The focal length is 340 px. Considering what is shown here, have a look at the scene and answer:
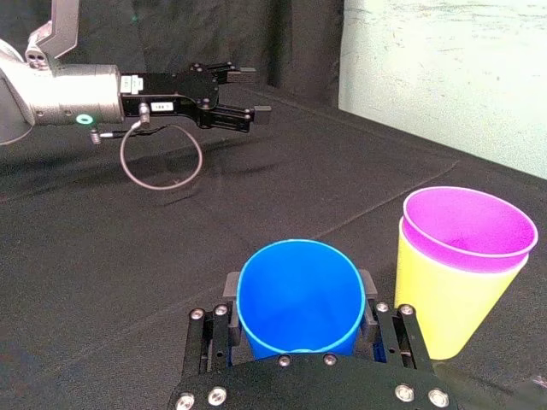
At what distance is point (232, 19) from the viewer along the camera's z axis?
0.75 m

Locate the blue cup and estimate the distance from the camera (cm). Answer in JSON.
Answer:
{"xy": [299, 295], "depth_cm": 19.5}

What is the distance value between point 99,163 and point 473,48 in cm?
70.9

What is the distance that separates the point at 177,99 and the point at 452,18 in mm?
627

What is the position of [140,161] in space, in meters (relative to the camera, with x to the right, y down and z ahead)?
(-0.186, -0.066, 0.457)

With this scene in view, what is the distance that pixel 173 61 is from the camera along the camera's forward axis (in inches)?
28.72

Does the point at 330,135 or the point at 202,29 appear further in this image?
the point at 202,29

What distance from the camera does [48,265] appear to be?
28.9cm

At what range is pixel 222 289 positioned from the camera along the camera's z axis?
10.30 inches

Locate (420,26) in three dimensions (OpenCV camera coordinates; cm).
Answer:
(31.6, -40.4, 73.3)

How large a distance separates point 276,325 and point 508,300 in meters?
0.18

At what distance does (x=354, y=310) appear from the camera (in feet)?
0.56

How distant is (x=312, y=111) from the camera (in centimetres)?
62.8

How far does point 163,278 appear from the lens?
10.75 inches

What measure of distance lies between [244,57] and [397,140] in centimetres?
47.7

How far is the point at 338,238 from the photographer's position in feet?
1.02

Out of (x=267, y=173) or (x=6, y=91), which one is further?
(x=267, y=173)

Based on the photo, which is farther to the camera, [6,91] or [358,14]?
[358,14]
